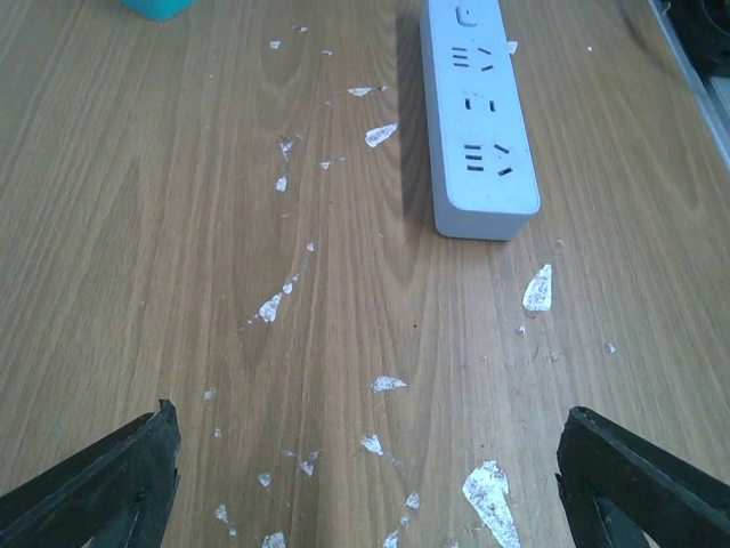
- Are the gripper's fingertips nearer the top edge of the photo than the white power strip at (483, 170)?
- No.
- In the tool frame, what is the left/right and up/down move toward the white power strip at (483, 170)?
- 2.1 inches to the right and 1.1 inches up.
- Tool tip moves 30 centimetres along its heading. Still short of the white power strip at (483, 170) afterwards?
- No.
